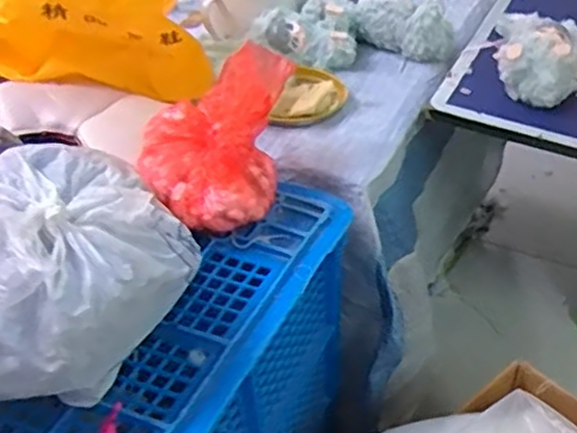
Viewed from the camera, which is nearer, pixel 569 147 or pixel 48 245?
pixel 48 245

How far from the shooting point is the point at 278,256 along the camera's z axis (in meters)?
0.708

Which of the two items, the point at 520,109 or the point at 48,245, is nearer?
the point at 48,245

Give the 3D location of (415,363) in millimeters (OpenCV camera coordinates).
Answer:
(193, 224, 1056)

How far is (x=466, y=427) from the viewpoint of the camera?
69.5cm

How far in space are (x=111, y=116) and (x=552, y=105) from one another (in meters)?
0.532

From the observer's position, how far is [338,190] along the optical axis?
805 mm

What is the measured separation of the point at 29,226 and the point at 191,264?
12.8 centimetres

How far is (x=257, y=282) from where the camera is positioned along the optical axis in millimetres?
693

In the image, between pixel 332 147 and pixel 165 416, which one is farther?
pixel 332 147

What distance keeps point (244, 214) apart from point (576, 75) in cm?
45.2

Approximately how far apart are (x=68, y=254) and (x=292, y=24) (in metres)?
0.550

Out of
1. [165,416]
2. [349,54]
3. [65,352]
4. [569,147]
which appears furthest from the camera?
[349,54]

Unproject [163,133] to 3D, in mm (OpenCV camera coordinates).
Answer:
(-127, -85, 755)

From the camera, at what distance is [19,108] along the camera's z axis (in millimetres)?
835

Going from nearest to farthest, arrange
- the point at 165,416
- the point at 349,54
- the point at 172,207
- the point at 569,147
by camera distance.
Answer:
1. the point at 165,416
2. the point at 172,207
3. the point at 569,147
4. the point at 349,54

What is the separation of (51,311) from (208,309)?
0.168 metres

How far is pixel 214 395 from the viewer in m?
0.578

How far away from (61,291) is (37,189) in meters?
0.123

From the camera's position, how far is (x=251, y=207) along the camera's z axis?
2.312ft

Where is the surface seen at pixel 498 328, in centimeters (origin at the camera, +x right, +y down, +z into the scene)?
(40.3, 21.4, 131.0)

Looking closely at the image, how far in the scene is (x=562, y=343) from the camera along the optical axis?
4.200 ft

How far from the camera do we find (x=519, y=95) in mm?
862
